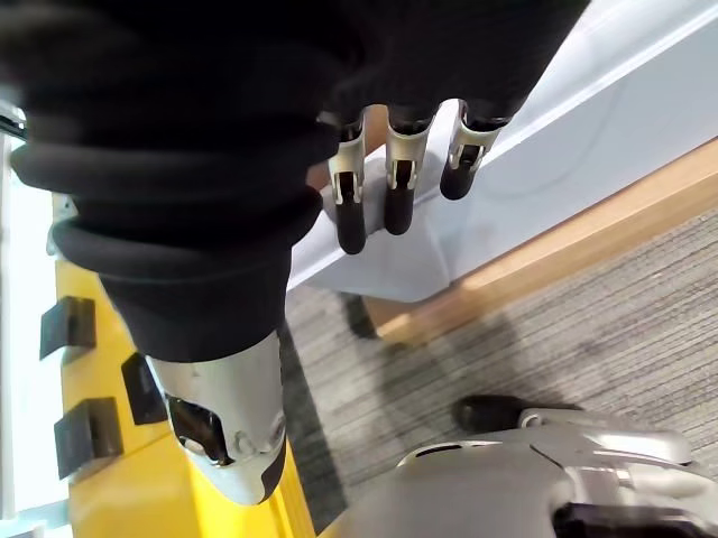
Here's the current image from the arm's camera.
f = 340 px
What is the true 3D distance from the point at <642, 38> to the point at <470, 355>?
~501 millimeters
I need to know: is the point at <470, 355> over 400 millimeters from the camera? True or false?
true
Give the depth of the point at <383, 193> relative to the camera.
~157 millimeters
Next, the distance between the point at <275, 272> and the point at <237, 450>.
~49 millimeters
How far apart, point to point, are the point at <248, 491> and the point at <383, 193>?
~124 millimeters
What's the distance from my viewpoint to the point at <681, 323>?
~469 millimeters
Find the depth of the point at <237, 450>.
~83 millimeters
